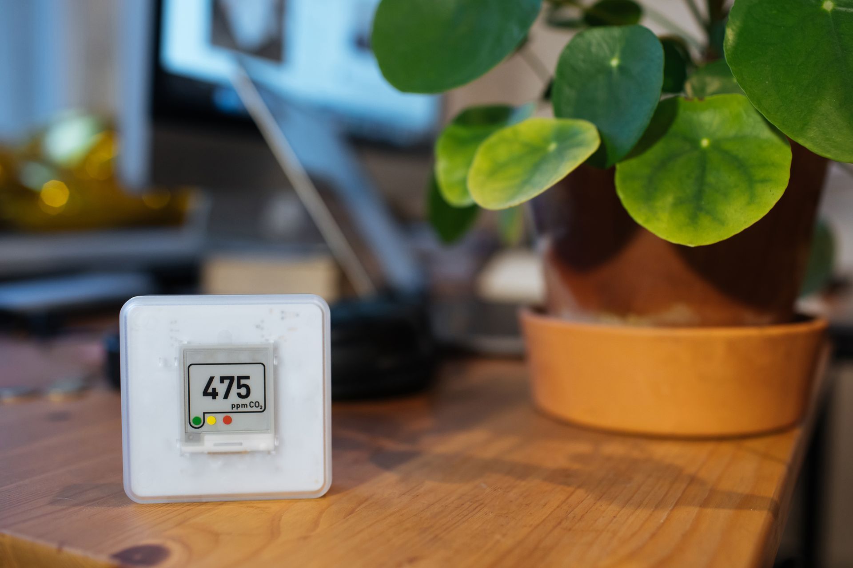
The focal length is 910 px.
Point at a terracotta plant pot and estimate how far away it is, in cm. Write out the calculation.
Pixel: (673, 317)
Endpoints: (524, 314), (824, 322)
Size in pixels = sqrt((824 - 524)^2 + (322 - 314)^2) = 300 px
Physical size ≈ 14.7 cm
Depth = focal length * physical size / size in pixels = 910 * 14.7 / 300 = 44.6 cm
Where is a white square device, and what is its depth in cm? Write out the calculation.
Pixel: (225, 397)
Endpoints: (123, 400), (329, 393)
Size in pixels = sqrt((329 - 123)^2 + (400 - 393)^2) = 206 px
Physical size ≈ 8.3 cm
Depth = focal length * physical size / size in pixels = 910 * 8.3 / 206 = 36.7 cm
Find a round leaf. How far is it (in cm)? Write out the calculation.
Pixel: (704, 169)
Endpoints: (623, 203), (783, 137)
Size in pixels = sqrt((783 - 623)^2 + (203 - 137)^2) = 173 px
Physical size ≈ 7.6 cm
Depth = focal length * physical size / size in pixels = 910 * 7.6 / 173 = 40.0 cm
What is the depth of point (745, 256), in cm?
43.8
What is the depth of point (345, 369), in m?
0.513
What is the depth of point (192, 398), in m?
0.365
